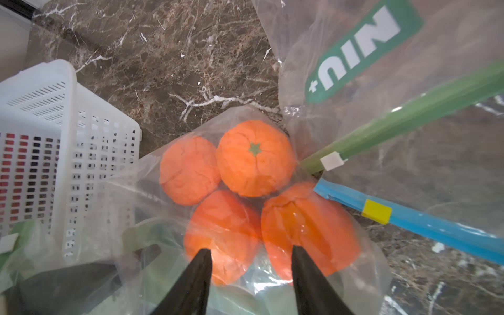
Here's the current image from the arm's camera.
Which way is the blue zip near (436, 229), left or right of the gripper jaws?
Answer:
Right
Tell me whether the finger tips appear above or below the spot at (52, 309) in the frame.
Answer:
Above
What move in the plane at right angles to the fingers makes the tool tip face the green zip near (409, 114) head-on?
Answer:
7.5 centimetres to the right and 6.7 centimetres up
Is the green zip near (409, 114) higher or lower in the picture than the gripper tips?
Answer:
Higher
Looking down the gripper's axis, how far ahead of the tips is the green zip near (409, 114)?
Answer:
About 2.2 centimetres
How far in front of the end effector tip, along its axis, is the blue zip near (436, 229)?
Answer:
About 1.3 centimetres
